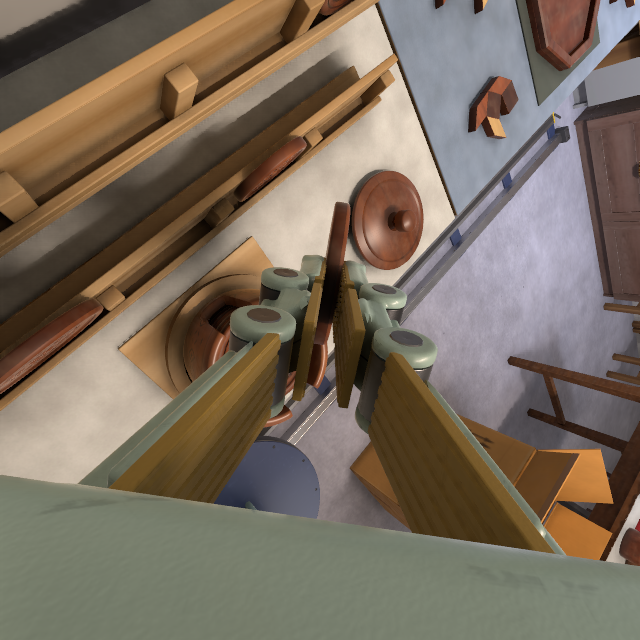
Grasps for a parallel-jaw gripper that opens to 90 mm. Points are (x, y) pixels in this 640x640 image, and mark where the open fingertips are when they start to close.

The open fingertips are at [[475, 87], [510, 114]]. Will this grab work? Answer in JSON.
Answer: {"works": true}

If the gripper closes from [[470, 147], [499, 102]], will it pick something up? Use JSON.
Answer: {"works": false, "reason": "finger_hits_object"}

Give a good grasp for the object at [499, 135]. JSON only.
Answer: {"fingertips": [[489, 72], [495, 145]]}

